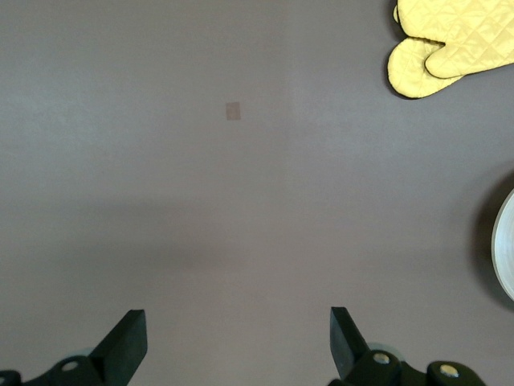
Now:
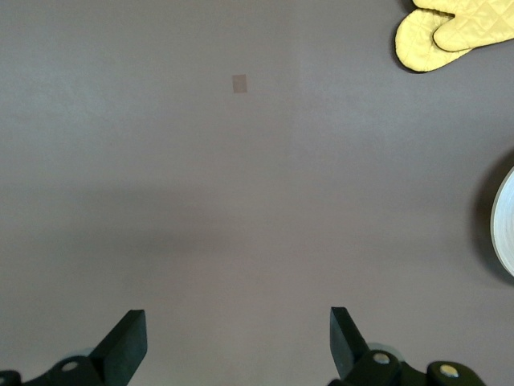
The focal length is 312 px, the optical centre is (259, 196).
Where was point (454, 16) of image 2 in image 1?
[444, 44]
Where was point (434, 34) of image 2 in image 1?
[425, 62]
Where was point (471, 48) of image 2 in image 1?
[462, 75]
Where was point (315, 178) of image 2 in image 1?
[310, 205]
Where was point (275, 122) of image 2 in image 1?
[269, 149]
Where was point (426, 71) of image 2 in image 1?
[420, 98]
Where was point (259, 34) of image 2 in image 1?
[252, 62]
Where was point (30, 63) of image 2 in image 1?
[24, 92]
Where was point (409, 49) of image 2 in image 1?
[402, 76]
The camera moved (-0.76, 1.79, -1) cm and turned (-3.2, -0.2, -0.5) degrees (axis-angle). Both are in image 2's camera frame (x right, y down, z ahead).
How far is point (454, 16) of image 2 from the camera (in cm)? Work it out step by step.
Match in image 1: (444, 44)
Lens distortion: small
Corrected for the turn = (444, 44) rotated by (3.2, 0.2, 0.5) degrees = (452, 23)
Disparity in y = 23 - 16 = 7 px, too small to triangulate
Estimated depth ≈ 50.0 cm
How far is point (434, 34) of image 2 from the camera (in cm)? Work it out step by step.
Match in image 1: (425, 62)
Lens distortion: small
Corrected for the turn = (425, 62) rotated by (3.2, 0.2, 0.5) degrees = (432, 42)
Disparity in y = 42 - 34 = 8 px, too small to triangulate
Estimated depth ≈ 50.0 cm
